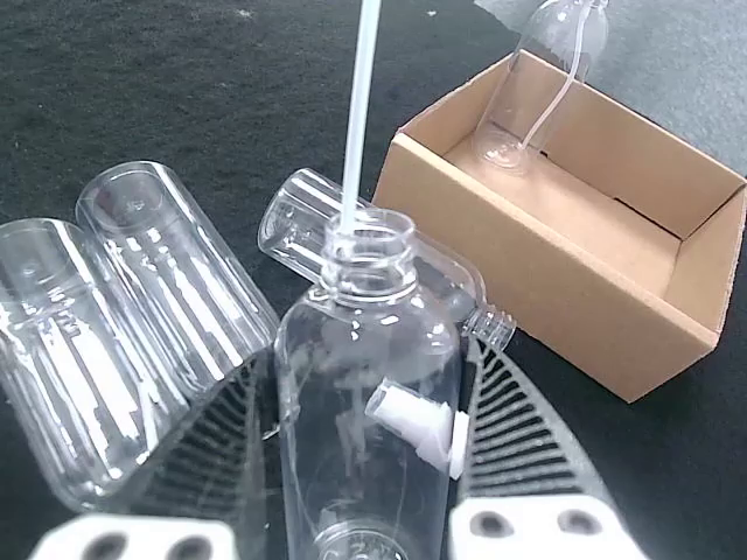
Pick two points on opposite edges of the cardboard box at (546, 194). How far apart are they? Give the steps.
True size ≈ 16.0 cm
Opposite edges: (424, 110), (724, 317)
Apparent size = sqrt((724 - 424)^2 + (317 - 110)^2) = 364 px
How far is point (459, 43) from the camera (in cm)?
39.8
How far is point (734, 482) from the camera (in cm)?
23.0
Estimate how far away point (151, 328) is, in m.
0.189
